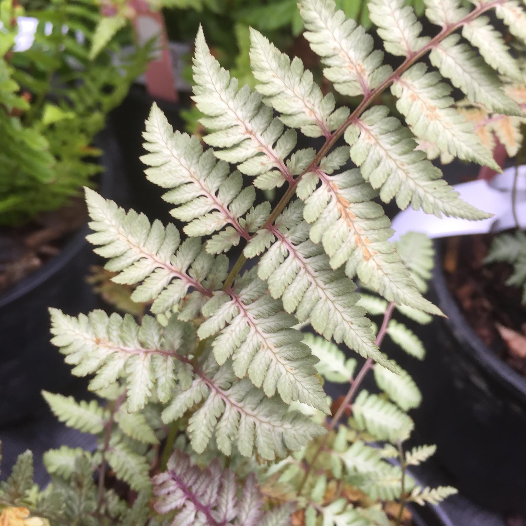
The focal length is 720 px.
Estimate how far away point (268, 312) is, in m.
0.288
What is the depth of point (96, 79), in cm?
49.4
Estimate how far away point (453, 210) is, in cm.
25.9
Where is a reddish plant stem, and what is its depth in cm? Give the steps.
Position in the image: (351, 391)
Edges: (299, 492), (394, 303)
Size in the image = √((394 - 299)² + (492 - 303)²) = 212 px
Actual size ≈ 11.0 cm
Depth = focal length · actual size / size in the image = 720 · 11.0 / 212 = 37.4 cm
